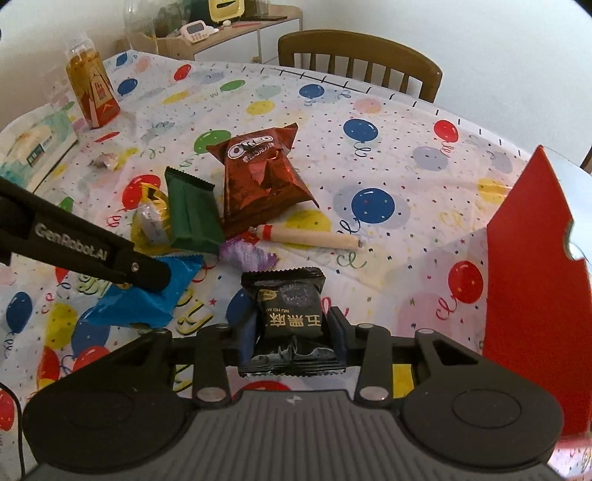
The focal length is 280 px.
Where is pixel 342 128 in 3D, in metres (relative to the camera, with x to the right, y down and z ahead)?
(0.058, -0.143, 0.306)

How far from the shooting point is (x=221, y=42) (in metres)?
0.556

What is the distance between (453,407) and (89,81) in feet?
1.738

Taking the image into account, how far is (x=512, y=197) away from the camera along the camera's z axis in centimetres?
17.5

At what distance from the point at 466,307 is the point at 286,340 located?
0.146 meters

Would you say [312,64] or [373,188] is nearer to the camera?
[373,188]

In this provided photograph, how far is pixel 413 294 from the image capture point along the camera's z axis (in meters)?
0.185

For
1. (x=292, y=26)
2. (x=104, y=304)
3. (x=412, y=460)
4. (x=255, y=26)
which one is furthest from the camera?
(x=292, y=26)

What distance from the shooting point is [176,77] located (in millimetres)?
433

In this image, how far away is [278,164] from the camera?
0.205 metres

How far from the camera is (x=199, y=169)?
267 mm

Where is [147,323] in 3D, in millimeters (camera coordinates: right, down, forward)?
(-90, 47, 149)

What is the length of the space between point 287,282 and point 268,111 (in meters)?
0.271

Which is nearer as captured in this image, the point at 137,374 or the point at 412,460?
the point at 412,460

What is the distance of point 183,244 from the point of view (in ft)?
0.595

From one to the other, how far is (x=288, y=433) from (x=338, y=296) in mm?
145

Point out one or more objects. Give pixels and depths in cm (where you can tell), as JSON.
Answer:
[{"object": "plain red board", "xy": [533, 277]}, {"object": "glossy black packet", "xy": [289, 314], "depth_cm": 12.8}]

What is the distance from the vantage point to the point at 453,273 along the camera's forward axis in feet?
0.635
